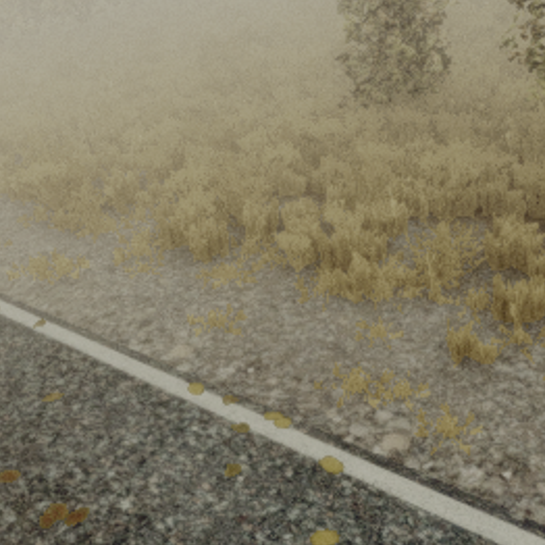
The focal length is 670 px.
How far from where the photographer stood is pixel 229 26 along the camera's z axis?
61.6ft

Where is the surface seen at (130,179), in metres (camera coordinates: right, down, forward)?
(-1.84, -1.18, 8.41)

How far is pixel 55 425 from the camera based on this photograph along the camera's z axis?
4.62m

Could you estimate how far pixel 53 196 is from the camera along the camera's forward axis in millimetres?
8717

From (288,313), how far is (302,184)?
109 inches

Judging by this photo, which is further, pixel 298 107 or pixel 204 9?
pixel 204 9

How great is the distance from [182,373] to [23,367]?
4.33ft

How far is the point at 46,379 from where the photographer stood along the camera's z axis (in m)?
5.13

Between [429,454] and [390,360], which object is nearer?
[429,454]

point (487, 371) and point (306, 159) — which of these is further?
point (306, 159)

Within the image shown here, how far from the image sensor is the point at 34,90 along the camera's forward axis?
14504mm

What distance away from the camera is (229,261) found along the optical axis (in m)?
6.89

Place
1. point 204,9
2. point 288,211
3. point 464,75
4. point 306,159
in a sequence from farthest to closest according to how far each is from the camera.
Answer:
point 204,9 → point 464,75 → point 306,159 → point 288,211

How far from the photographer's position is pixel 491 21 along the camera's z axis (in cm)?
1367

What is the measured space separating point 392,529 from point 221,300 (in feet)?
9.97

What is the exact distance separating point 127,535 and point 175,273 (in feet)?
11.2

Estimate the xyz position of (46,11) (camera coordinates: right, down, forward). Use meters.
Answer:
(-6.82, -7.84, 19.60)

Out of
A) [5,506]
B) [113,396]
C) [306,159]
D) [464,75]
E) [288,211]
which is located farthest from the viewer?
[464,75]

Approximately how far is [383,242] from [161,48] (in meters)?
12.2

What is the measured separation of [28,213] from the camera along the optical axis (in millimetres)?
8726

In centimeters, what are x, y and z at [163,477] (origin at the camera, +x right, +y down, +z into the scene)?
(-69, 127, 410)

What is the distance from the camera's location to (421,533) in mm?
3613

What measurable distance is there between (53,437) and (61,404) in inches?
14.6
